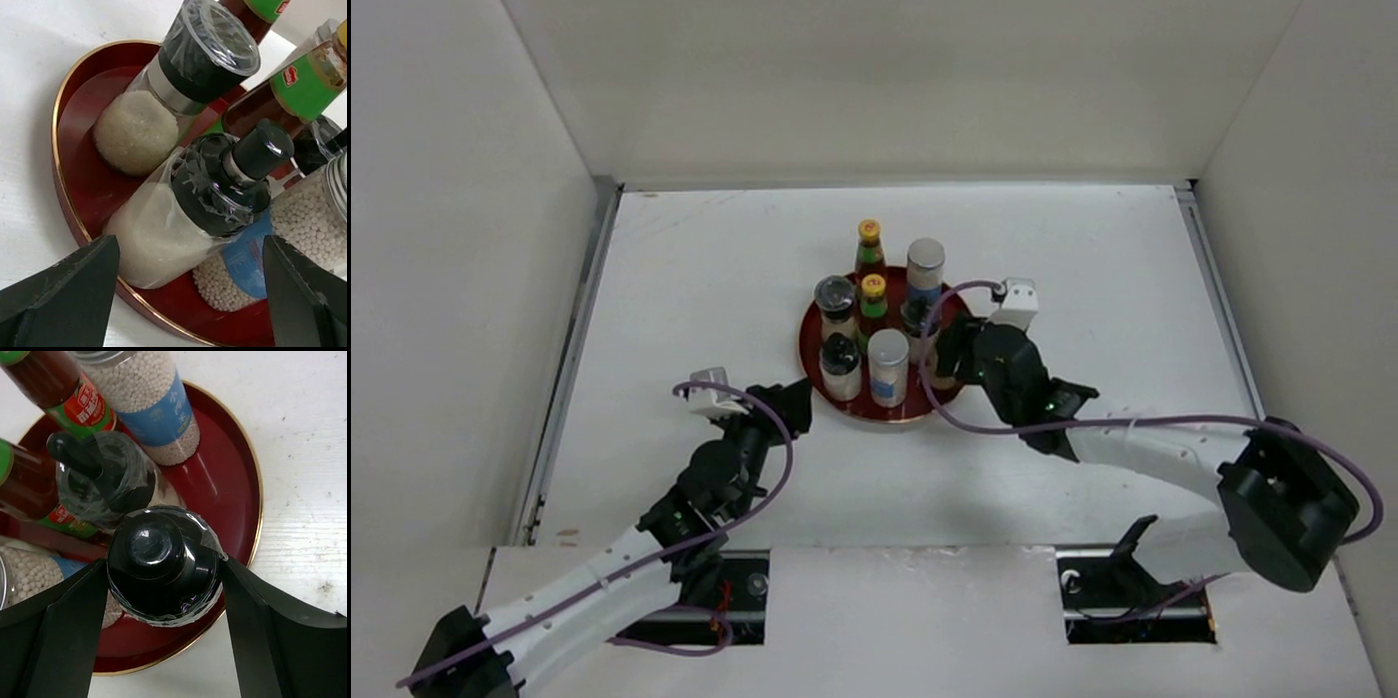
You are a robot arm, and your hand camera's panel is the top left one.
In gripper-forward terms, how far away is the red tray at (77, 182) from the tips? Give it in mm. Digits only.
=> 117
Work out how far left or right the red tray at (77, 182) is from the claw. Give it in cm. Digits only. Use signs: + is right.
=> -8.5
